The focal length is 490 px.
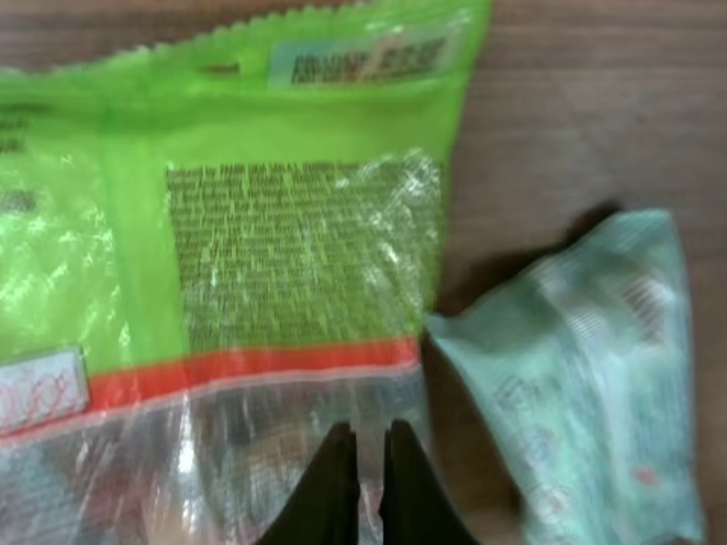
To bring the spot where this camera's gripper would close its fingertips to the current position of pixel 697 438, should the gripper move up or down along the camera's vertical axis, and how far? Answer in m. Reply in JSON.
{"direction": "down", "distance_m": 0.034}

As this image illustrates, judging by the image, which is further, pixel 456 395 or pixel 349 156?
pixel 456 395

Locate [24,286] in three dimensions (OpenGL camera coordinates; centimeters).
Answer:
(-5.8, -0.2, -8.5)

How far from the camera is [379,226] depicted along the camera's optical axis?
0.108 meters

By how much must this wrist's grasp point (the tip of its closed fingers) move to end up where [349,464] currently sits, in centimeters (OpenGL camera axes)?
(-0.3, 0.5, 2.0)

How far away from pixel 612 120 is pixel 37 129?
0.470ft

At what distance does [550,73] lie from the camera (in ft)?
0.438

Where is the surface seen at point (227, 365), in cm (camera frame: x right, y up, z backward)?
(-2.8, -1.9, -10.2)

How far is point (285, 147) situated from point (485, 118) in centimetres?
6.2

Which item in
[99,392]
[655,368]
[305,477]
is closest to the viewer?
[305,477]

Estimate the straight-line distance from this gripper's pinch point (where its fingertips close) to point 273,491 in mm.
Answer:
33

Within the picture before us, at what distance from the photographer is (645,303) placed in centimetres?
13.6

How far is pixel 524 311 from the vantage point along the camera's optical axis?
13.2 centimetres

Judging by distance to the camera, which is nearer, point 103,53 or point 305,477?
point 305,477

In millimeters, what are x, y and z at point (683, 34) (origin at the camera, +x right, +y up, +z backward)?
(94, 70, -141)

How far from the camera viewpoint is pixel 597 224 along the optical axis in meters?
0.152

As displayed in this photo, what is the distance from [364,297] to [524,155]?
0.066 m

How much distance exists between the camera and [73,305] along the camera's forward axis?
0.088 meters

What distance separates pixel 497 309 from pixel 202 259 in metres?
0.080

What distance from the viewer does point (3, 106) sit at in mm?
83

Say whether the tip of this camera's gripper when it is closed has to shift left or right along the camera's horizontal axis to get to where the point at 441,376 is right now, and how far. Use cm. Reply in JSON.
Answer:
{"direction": "right", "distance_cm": 2.3}

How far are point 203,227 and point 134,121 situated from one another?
0.022m

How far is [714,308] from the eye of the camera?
0.176 meters

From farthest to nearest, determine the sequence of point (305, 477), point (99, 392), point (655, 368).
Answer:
point (655, 368) > point (99, 392) > point (305, 477)

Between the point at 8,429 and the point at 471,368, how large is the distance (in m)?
0.098

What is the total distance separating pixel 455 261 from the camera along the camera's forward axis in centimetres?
14.2

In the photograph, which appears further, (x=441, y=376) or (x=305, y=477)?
(x=441, y=376)
